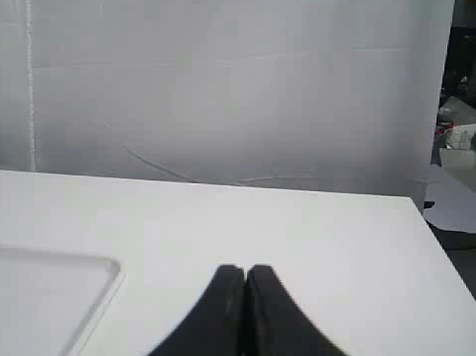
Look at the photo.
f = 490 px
**Question:** Are my fingertips within 250 millimeters of the tray at column 13, row 313?
**Answer:** no

